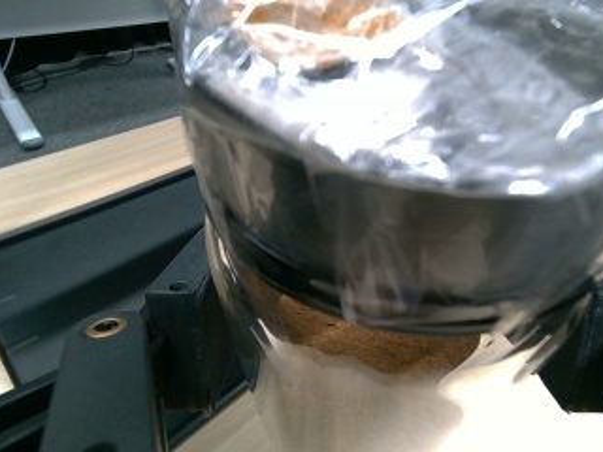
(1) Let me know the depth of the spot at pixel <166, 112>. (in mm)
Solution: 1785 millimeters
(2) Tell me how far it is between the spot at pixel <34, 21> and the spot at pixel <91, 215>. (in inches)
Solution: 70.8 inches
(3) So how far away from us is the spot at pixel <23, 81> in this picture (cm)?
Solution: 186.0 centimeters
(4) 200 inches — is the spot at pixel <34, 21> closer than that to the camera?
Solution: Yes
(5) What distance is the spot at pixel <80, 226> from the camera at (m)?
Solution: 0.345 meters
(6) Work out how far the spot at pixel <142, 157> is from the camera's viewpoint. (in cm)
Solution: 43.0 centimeters
